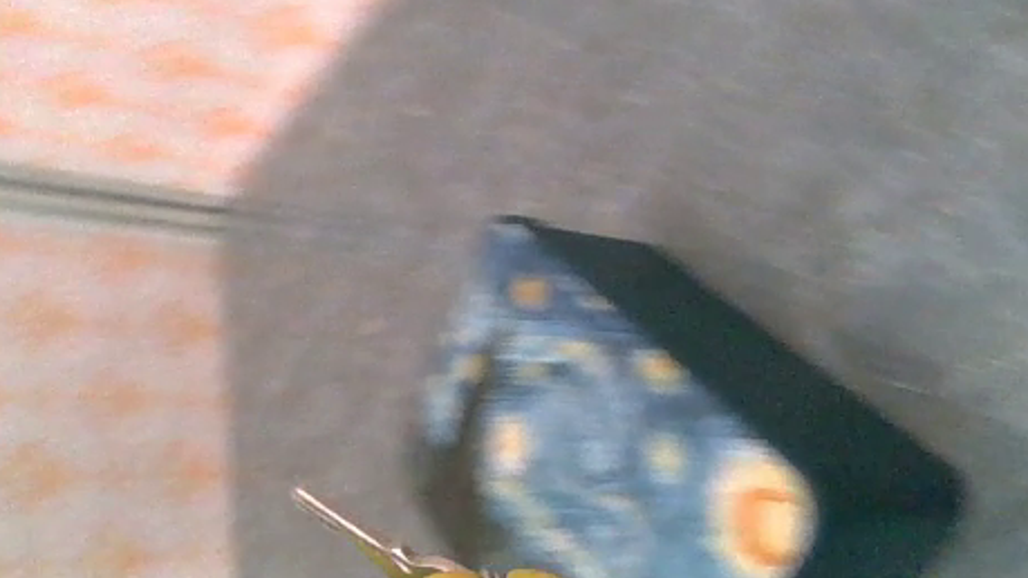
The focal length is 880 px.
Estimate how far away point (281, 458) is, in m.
0.683
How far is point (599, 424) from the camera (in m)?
0.275
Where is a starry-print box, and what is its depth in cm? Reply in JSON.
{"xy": [628, 440], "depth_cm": 26.3}
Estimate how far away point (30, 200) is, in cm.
79.6
